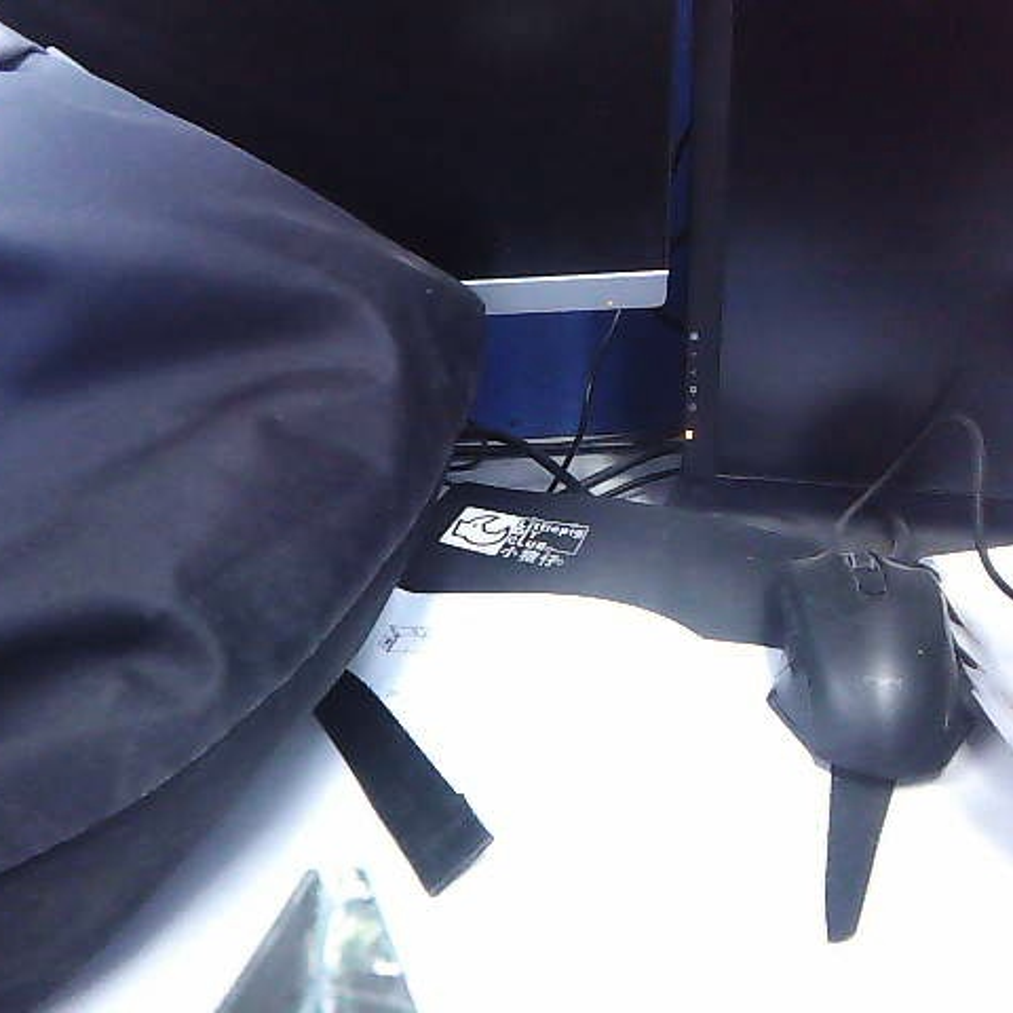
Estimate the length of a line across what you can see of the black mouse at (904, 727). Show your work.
Real size ~ 6.2 cm
Endpoints: (809, 752), (969, 711)
Size in pixels = sqrt((969 - 809)**2 + (752 - 711)**2) = 165 px
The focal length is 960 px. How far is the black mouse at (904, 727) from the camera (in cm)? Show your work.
Distance from the camera = focal length * real size / size in pixels = 960 * 6.2 / 165 = 36.1 cm
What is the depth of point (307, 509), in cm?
27.8
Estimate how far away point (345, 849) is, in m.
0.318
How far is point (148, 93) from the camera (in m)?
0.412
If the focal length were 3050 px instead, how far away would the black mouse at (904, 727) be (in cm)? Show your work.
Distance from the camera = focal length * real size / size in pixels = 3050 * 6.2 / 165 = 114.6 cm
